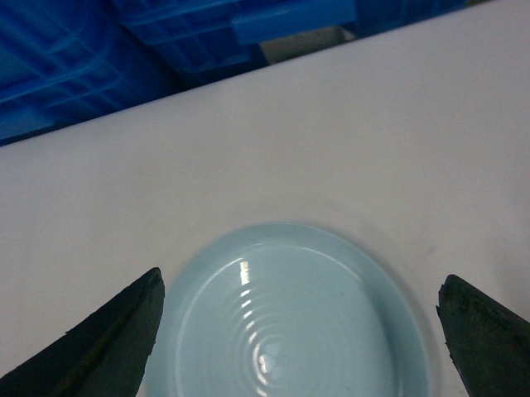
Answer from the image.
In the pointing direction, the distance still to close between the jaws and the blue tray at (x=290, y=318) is 9 cm.
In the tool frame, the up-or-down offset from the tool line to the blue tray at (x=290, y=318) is 11 cm down.
